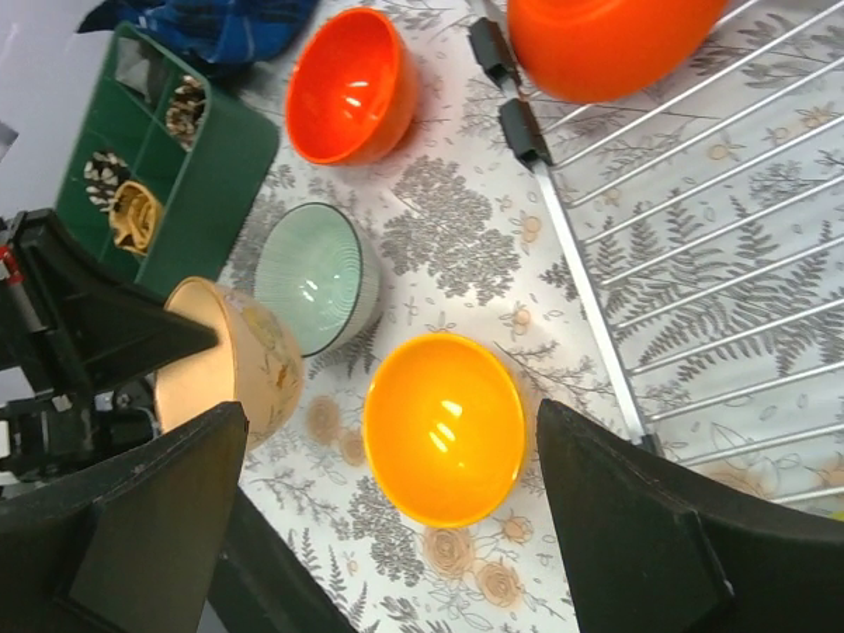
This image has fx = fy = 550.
my fingertips and the patterned bowl near (318, 277): how far apart?

about 31 centimetres

my fingertips and the yellow-orange bowl near (443, 410): how far apart?

about 21 centimetres

my fingertips and the beige bowl near (256, 371): how far apart?

about 15 centimetres

